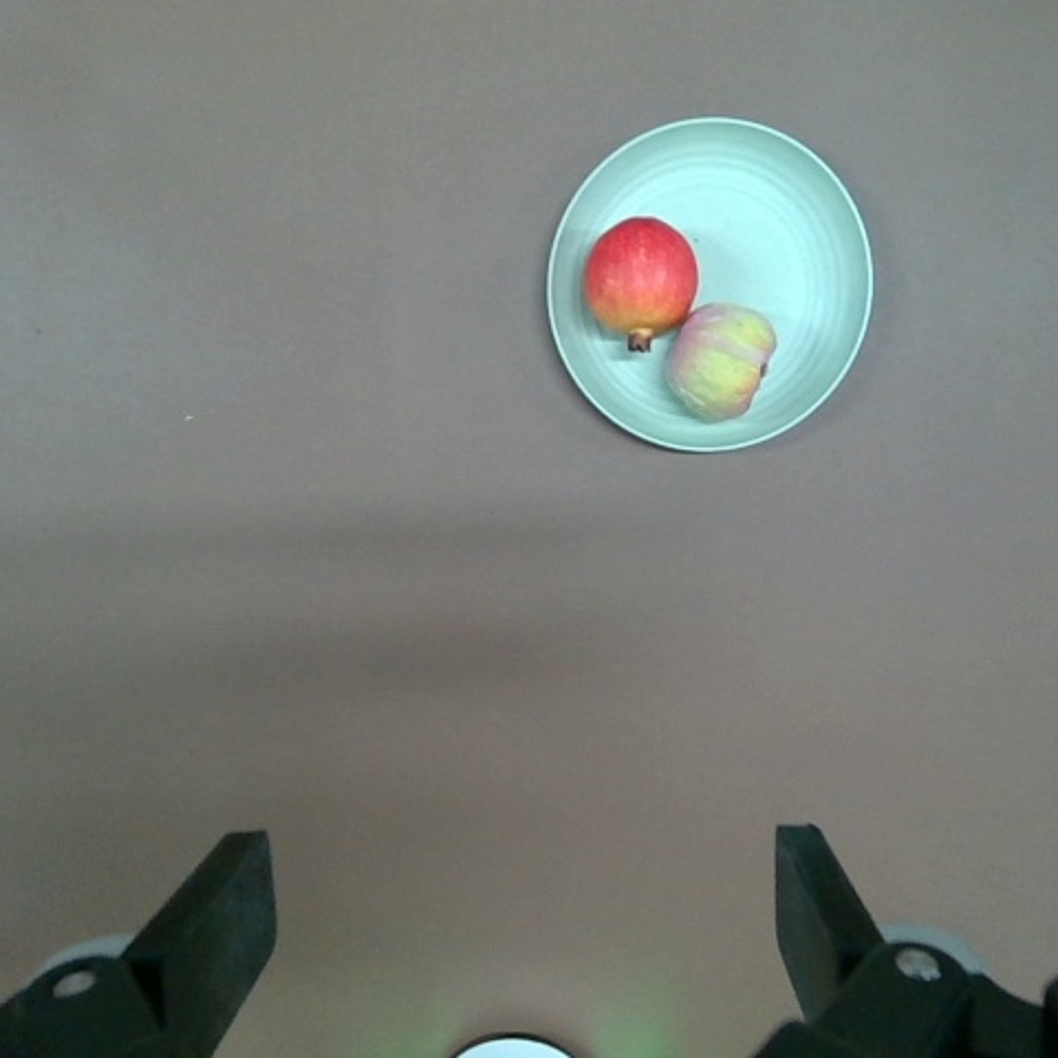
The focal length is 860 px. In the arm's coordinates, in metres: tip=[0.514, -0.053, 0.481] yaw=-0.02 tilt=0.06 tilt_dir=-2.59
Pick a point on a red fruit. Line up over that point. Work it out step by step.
Red fruit: at (642, 270)
Going straight down, the gripper lands at: (593, 515)
Gap right in the image: about 0.035 m
Gap up in the image: about 0.168 m
Image right, in the arm's axes = (cos(yaw), sin(yaw)) = (cos(-0.02), sin(-0.02)) = (1.000, -0.020)
Image up, in the arm's axes = (-sin(yaw), cos(yaw)) = (0.020, 1.000)
Move = gap right * image right + gap up * image up = 0.035 * (1.000, -0.020) + 0.168 * (0.020, 1.000) = (0.038, 0.167) m
New position = tip + move = (0.514, -0.053) + (0.038, 0.167) = (0.552, 0.114) m
Length of the move = sqrt(0.038^2 + 0.167^2) = 0.171 m
Lined up to begin with (within 0.02 m)? 0.171 >= 0.02, so no
